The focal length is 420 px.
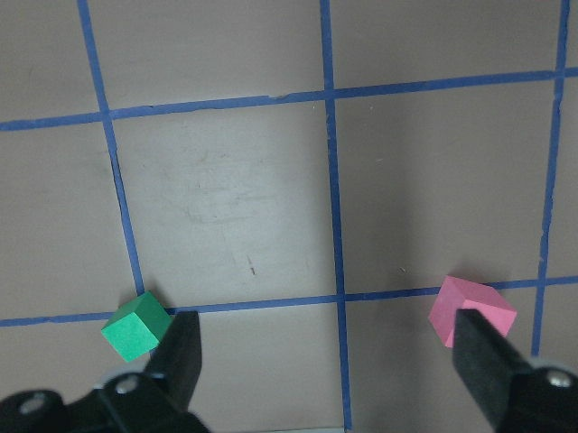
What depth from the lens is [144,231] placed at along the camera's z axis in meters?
0.49

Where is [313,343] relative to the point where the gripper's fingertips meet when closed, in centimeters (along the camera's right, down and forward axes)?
(1.1, 12.3, 37.2)

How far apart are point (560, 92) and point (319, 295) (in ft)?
1.13

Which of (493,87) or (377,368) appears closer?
(493,87)

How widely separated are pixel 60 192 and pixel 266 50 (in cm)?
27.9

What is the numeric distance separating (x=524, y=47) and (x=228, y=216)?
360 millimetres

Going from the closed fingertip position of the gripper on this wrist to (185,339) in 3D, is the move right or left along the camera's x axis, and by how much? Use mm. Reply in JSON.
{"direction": "left", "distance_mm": 44}

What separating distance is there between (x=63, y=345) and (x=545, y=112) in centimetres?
62.9

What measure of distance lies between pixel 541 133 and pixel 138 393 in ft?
1.59

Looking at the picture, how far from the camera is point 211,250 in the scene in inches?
19.52

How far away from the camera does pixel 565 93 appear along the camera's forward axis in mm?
443

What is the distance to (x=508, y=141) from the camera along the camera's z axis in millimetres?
458

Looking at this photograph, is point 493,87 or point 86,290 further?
point 86,290

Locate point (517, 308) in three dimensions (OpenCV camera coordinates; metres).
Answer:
(0.271, 0.114, 0.515)

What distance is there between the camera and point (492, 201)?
1.566ft

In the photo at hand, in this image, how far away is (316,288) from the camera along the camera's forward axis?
0.51 metres

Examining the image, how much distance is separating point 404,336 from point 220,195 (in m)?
0.29

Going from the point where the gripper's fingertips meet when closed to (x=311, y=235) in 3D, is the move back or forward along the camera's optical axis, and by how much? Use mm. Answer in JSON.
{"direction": "forward", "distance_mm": 331}

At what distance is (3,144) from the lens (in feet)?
1.51

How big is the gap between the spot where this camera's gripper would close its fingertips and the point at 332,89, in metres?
0.33

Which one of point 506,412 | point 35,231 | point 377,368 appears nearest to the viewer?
point 506,412

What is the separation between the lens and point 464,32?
1.398ft

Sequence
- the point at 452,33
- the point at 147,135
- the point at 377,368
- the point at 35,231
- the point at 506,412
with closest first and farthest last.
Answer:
the point at 506,412, the point at 452,33, the point at 147,135, the point at 35,231, the point at 377,368

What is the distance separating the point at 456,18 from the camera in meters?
0.42

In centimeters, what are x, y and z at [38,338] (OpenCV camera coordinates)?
(-32.5, 15.6, 53.0)

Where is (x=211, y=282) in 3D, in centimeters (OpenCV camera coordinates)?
(-10.1, 8.1, 50.8)

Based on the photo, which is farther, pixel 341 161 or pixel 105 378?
pixel 105 378
